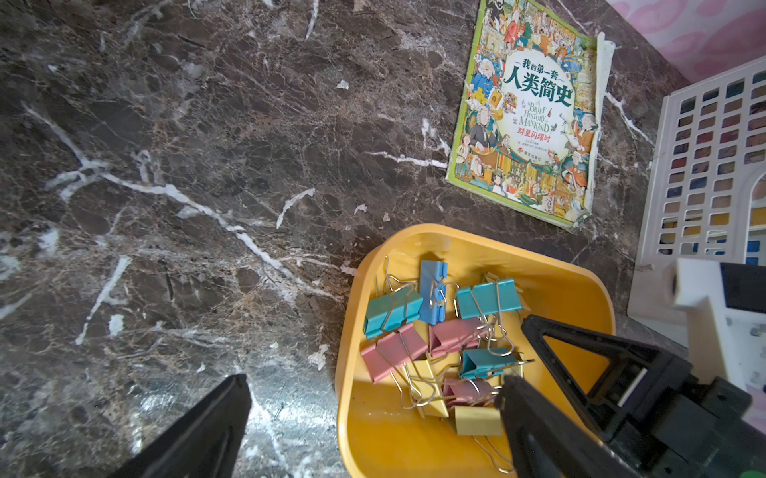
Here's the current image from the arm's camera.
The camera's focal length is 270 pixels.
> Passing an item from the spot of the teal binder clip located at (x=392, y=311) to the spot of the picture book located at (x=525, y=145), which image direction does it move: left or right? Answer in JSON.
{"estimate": "right"}
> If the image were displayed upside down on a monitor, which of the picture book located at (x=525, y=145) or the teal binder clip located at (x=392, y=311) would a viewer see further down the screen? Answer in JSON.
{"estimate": "the picture book"}
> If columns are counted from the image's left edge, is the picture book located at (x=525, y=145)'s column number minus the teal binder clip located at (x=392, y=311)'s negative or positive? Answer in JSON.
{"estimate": "positive"}
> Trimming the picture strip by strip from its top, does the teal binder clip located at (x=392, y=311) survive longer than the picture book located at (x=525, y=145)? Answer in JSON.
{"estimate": "yes"}
